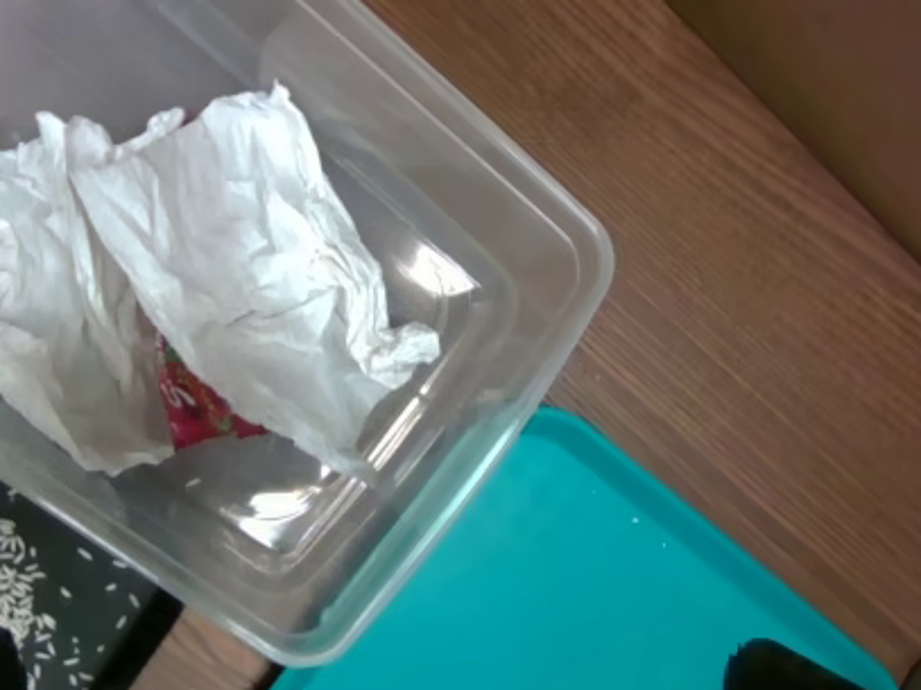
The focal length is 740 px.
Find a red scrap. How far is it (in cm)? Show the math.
Pixel: (191, 412)
Edges: (170, 433), (211, 388)
Apparent size = √((211 − 170)² + (433 − 388)²) = 61 px
Real size ≈ 2.2 cm
Depth = focal length × real size ÷ apparent size = 740 × 2.2 ÷ 61 = 26.7 cm
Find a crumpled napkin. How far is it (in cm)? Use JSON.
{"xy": [195, 270], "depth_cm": 27.9}
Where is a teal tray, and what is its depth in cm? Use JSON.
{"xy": [560, 657], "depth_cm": 36.5}
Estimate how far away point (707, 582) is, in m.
0.379
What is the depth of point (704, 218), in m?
0.377
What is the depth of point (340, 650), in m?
0.238
